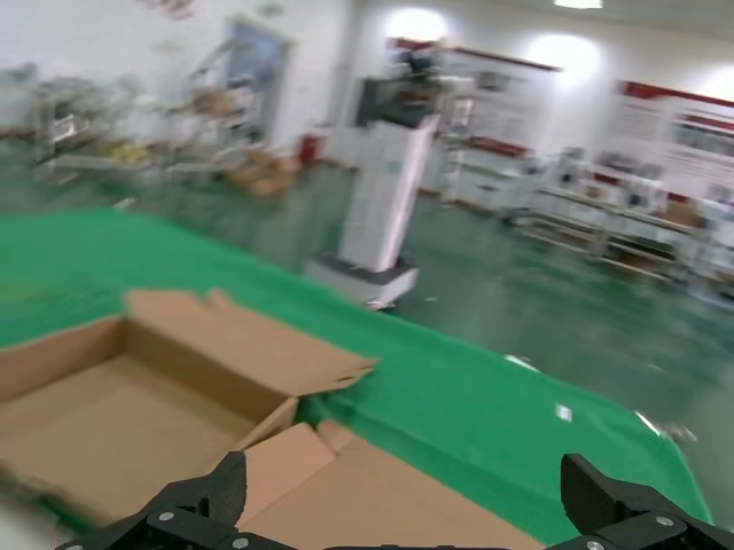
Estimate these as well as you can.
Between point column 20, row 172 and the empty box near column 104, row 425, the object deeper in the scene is point column 20, row 172.
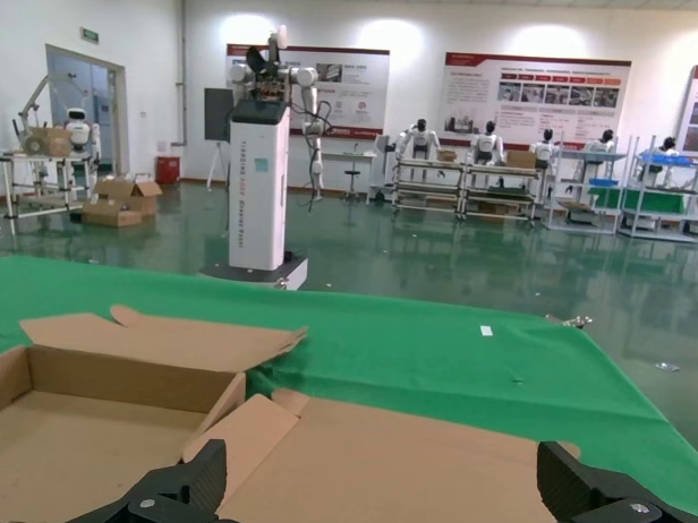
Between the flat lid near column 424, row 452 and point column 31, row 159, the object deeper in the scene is point column 31, row 159.
